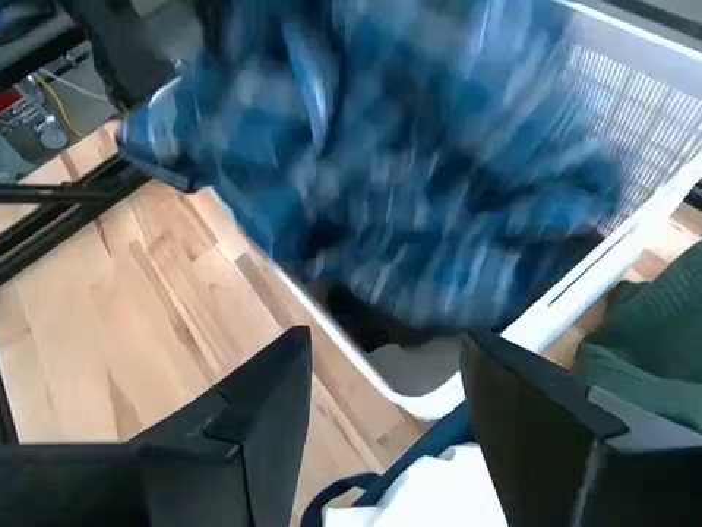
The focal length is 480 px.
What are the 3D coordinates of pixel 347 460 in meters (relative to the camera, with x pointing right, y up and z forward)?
(-0.004, -0.186, 0.448)

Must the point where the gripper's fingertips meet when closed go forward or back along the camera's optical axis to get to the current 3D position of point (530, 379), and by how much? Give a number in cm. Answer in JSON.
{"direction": "back", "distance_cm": 3.3}

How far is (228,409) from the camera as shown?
0.214 ft

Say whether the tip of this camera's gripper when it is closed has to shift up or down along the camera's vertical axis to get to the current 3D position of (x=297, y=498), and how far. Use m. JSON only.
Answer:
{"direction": "down", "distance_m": 0.201}

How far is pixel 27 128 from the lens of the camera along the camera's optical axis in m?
2.627

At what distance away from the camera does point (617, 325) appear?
420 mm

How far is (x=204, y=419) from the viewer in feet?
0.205

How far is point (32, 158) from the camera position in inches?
101.12

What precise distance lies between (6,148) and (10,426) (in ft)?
8.208

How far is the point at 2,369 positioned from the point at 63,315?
0.324ft

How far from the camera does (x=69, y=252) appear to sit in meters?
0.677

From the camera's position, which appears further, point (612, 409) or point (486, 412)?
point (486, 412)

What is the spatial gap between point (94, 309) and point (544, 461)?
654mm

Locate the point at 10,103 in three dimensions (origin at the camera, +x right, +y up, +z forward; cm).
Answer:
(-194.0, 91.4, 266.1)

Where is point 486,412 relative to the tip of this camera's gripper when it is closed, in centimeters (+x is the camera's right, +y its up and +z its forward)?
(1.6, -1.0, -1.8)

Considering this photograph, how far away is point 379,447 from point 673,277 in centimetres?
29.7

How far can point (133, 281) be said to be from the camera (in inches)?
24.44

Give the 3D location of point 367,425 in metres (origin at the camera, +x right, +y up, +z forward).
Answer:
(0.016, -0.157, 0.460)

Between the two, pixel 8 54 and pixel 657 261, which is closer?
pixel 657 261

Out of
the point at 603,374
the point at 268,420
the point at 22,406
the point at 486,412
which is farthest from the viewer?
the point at 22,406

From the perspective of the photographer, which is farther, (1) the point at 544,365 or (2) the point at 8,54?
(2) the point at 8,54

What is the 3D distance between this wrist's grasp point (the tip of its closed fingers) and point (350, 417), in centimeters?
38.2

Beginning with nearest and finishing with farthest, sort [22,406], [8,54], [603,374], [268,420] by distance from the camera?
[268,420] < [603,374] < [22,406] < [8,54]

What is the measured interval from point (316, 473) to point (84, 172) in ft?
1.999

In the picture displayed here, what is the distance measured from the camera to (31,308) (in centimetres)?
64.1

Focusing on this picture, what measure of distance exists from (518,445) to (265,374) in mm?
43

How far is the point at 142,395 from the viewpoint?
53.4 centimetres
